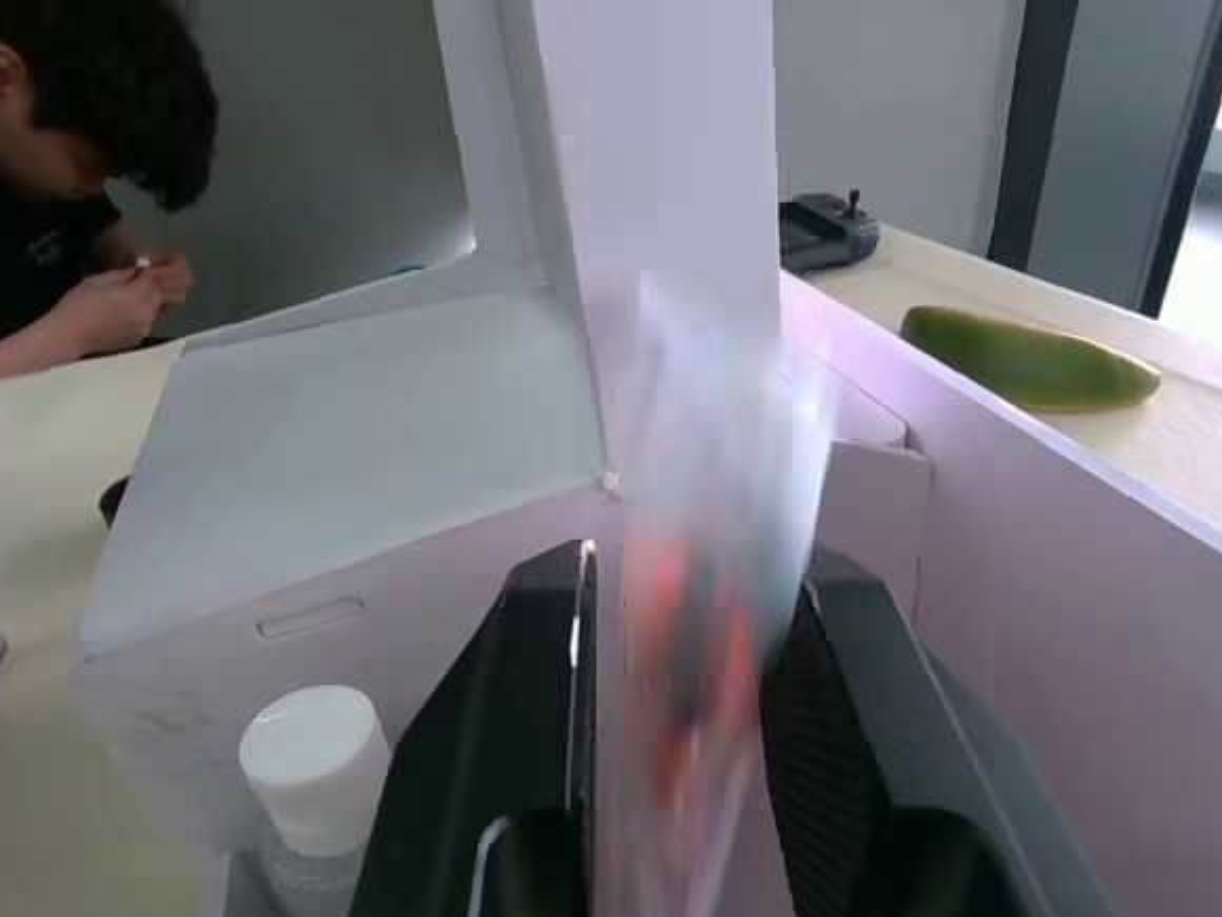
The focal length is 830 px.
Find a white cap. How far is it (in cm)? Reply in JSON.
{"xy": [317, 749], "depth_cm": 13.5}
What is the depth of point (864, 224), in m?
0.649
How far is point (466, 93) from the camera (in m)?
0.267
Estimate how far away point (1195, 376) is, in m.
0.438
